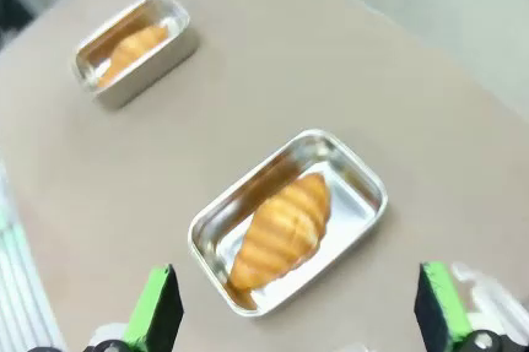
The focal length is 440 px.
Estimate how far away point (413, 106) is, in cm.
50.7
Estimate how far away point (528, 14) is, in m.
1.573
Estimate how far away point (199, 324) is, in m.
0.446
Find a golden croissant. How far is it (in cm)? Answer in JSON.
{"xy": [286, 231], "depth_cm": 43.0}
